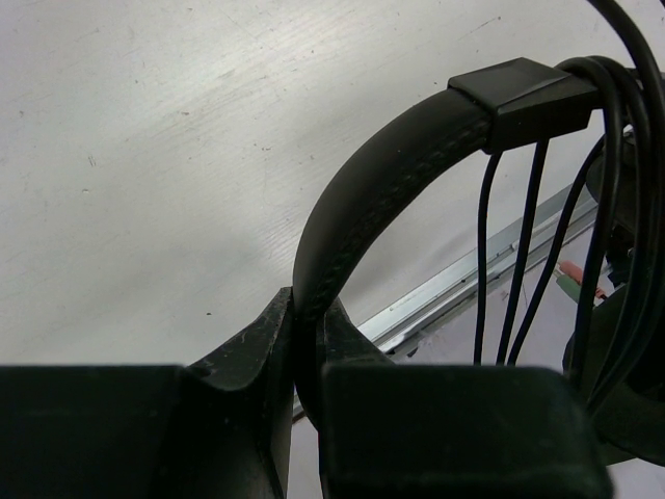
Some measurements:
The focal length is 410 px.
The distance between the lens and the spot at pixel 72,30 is 242 mm.
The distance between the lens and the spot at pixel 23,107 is 243 mm.
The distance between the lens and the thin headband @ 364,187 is 97 mm.
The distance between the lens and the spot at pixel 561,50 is 334 mm.
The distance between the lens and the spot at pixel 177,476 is 40 mm.
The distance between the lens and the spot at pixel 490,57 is 319 mm.
